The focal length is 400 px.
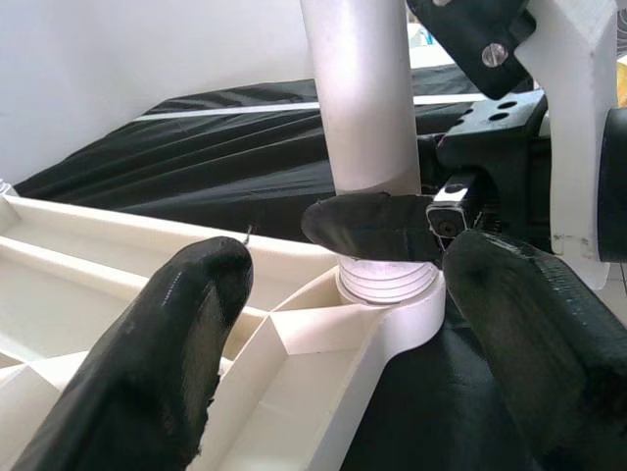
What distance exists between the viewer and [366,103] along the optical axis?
0.501ft

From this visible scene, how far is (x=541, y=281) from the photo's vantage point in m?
0.067

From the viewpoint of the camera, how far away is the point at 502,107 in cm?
13.9

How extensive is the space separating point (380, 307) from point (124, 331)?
0.144 m

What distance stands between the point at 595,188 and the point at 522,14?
0.049 metres

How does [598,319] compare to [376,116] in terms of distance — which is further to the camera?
[376,116]

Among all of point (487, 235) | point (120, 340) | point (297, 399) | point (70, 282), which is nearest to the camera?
point (120, 340)

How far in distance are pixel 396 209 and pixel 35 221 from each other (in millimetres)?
424

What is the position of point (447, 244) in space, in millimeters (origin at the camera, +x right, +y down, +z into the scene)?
(41, 3, 130)

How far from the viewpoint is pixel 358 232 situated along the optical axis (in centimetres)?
15.4

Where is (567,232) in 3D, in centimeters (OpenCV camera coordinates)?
(7.2, -0.1, 11.6)

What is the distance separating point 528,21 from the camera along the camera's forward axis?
94mm

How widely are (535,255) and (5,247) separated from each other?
0.451 meters

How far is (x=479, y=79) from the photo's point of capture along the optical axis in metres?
0.112

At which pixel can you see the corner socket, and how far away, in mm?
[392,305], 192 mm

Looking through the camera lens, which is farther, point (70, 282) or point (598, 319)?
point (70, 282)

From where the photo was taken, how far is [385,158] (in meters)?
0.162

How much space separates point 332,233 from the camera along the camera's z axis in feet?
0.542
